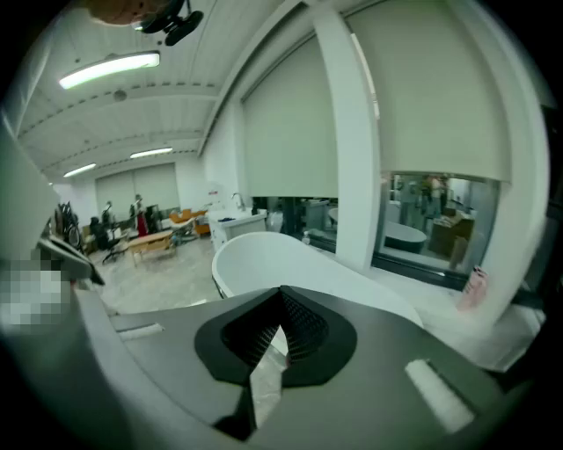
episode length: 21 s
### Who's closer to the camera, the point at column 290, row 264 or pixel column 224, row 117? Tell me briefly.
The point at column 290, row 264.

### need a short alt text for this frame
Fisheye wrist-camera view of a bright white workshop with large windows, a gripper in the foreground and furniture in the background.

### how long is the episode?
The episode is 21 s long.

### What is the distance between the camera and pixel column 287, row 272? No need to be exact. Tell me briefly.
Approximately 1.07 m.

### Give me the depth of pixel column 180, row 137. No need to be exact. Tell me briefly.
Approximately 2.85 m.

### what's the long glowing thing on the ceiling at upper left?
a fluorescent light fixture

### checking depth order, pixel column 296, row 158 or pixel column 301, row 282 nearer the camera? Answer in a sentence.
Pixel column 301, row 282 is closer to the camera.

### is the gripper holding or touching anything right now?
I can't tell for sure; there's a pale, shiny piece between the black jaws, but it may be part of the gripper.

